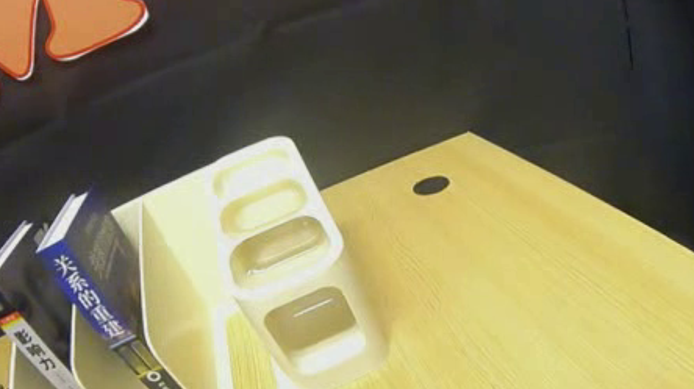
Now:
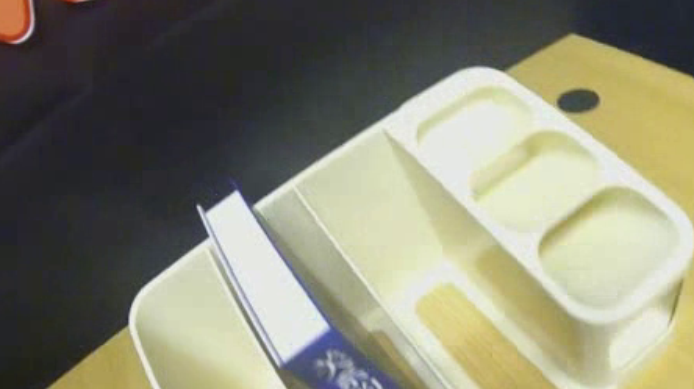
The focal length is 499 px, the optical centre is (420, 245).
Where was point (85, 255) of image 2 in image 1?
hidden
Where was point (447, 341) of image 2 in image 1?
[232, 338]
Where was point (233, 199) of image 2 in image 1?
[89, 192]
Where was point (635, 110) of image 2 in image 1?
[469, 193]
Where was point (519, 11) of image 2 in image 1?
[404, 107]
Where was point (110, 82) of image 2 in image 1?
[82, 123]
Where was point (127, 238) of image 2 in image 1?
hidden
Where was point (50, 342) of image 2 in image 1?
out of view
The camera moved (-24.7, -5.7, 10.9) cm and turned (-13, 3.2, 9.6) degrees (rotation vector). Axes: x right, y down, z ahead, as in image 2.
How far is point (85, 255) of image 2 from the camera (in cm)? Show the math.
Same point in image 1: hidden, so can't triangulate
Estimated depth: about 46.6 cm
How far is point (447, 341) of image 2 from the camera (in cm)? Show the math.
Same point in image 1: (232, 338)
Lens distortion: too large to triangulate
Estimated depth: about 41.1 cm
